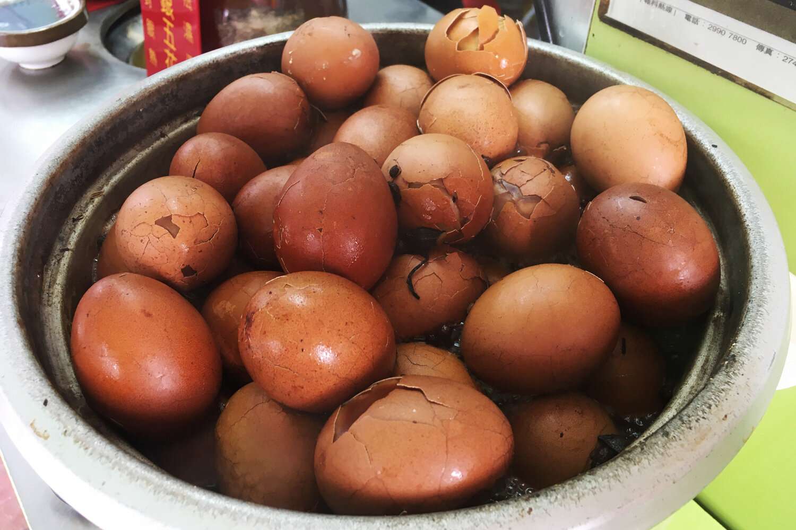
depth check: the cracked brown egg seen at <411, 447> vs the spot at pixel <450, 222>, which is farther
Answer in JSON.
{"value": "spot at pixel <450, 222>"}

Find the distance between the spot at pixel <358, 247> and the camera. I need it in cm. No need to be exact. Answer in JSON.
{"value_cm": 27}

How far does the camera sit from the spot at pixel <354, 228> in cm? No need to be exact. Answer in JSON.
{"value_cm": 27}

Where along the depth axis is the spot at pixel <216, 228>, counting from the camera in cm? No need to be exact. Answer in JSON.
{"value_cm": 29}

